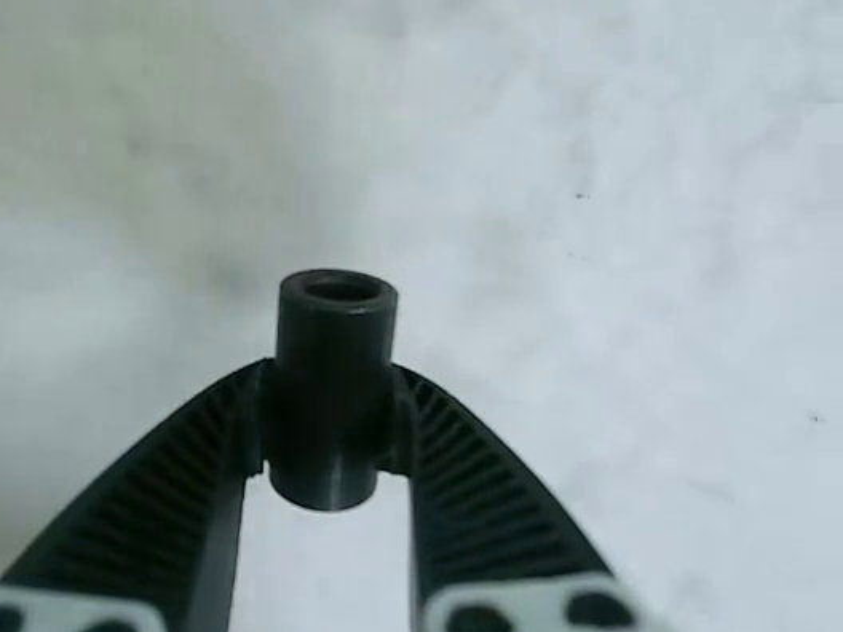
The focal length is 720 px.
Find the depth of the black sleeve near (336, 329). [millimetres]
The z-distance from the camera to the black sleeve near (336, 329) is 111 millimetres.
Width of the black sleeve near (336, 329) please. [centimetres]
The breadth of the black sleeve near (336, 329) is about 2.1 centimetres.
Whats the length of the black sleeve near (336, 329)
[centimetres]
The longest measurement of the black sleeve near (336, 329) is around 4.1 centimetres.
